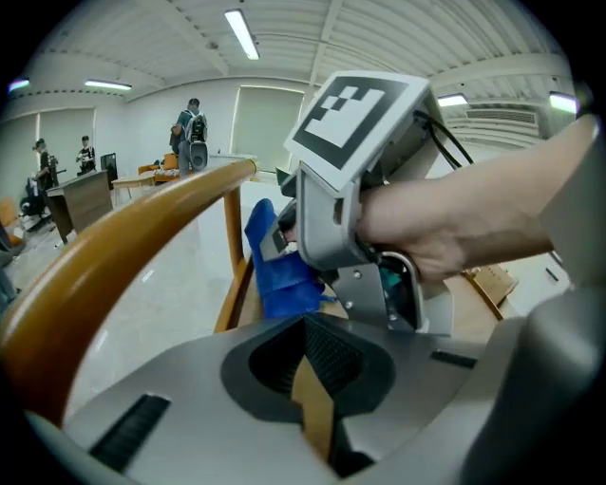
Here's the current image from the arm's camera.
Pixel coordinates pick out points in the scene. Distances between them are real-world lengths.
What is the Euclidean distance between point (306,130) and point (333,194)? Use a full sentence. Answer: From point (306,130) to point (333,194) it is 0.053 m.
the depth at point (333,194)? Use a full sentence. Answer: The distance from the camera to point (333,194) is 0.070 m.
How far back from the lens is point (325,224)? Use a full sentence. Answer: The camera sees point (325,224) at a depth of 0.079 m.
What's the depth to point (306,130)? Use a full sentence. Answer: Point (306,130) is at a depth of 0.081 m.
